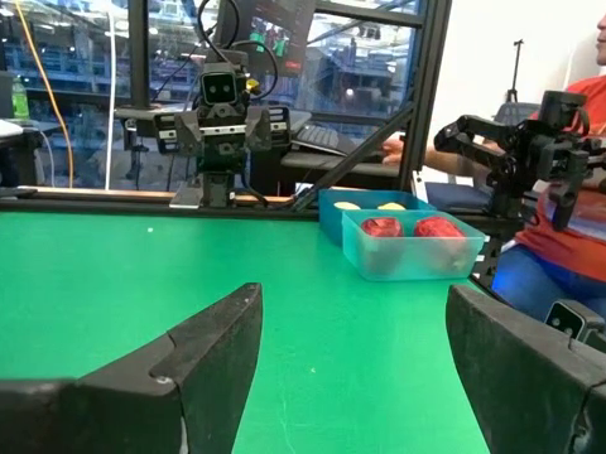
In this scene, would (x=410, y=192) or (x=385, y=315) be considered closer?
(x=385, y=315)

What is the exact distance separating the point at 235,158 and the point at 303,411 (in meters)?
0.48

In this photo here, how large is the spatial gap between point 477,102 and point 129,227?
3230mm

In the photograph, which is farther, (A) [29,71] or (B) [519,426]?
(A) [29,71]

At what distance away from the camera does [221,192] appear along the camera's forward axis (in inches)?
29.86

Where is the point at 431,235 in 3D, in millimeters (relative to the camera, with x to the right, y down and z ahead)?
(185, 12, 583)

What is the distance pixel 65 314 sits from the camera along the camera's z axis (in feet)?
1.42

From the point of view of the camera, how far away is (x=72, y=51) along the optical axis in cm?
306.3

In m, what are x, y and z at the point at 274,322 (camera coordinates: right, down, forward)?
(-0.031, 0.105, 0.452)

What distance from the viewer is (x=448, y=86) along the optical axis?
3215 millimetres

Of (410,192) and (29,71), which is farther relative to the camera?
(29,71)

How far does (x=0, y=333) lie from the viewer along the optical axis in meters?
0.40

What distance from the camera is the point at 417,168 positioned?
2.631 ft

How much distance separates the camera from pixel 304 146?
1130 millimetres

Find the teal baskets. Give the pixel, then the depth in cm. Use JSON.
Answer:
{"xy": [398, 240], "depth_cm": 53.0}

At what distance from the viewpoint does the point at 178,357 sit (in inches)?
2.55

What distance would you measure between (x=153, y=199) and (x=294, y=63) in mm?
844

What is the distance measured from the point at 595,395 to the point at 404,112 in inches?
30.49
